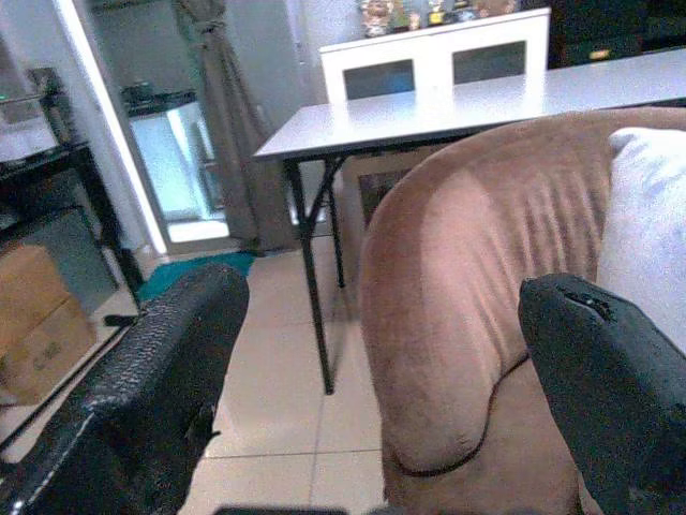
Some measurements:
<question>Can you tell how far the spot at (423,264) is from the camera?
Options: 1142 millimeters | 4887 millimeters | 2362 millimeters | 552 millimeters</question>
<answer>552 millimeters</answer>
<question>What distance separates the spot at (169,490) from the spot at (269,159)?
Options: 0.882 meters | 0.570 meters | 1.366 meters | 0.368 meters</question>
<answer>0.882 meters</answer>
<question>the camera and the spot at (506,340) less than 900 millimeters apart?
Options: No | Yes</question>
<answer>Yes</answer>
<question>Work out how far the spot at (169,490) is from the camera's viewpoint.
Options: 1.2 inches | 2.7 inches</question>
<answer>2.7 inches</answer>
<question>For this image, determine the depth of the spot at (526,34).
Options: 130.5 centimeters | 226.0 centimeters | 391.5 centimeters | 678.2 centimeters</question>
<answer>130.5 centimeters</answer>
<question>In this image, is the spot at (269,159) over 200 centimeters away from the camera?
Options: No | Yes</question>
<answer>No</answer>
